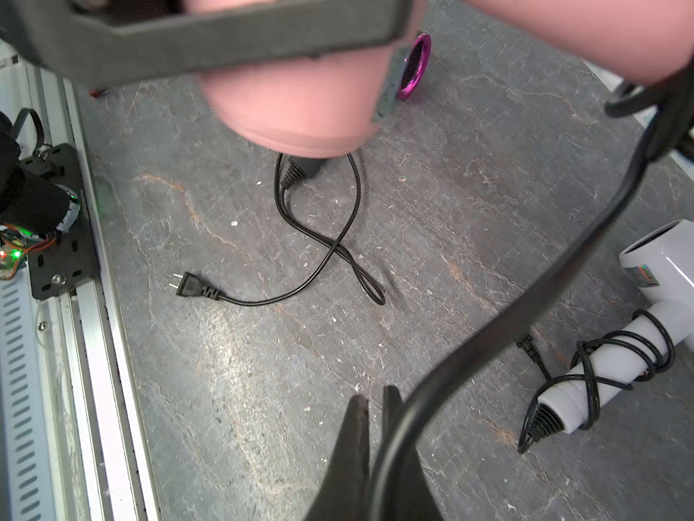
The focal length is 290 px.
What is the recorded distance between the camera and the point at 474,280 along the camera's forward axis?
1.088ft

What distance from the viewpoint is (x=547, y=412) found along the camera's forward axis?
0.839 ft

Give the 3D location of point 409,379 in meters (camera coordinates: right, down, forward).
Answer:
(0.067, 0.117, 0.310)

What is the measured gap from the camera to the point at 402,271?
1.123ft

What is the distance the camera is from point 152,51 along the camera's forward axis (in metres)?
0.066

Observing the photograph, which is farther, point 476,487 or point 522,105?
point 522,105

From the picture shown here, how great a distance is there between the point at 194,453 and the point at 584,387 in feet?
1.244

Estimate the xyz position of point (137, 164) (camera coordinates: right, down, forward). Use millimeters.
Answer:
(-285, -123, 418)

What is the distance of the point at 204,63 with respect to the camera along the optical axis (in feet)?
0.222

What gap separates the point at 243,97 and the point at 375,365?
285 mm

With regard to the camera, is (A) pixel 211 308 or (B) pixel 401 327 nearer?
(B) pixel 401 327

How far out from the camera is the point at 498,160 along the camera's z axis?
37.1 centimetres

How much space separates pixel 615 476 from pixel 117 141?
2.296ft

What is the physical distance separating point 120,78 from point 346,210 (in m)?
0.306

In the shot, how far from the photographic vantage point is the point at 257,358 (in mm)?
331

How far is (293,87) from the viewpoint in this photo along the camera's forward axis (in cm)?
7.6

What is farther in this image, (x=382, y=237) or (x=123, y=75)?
(x=382, y=237)
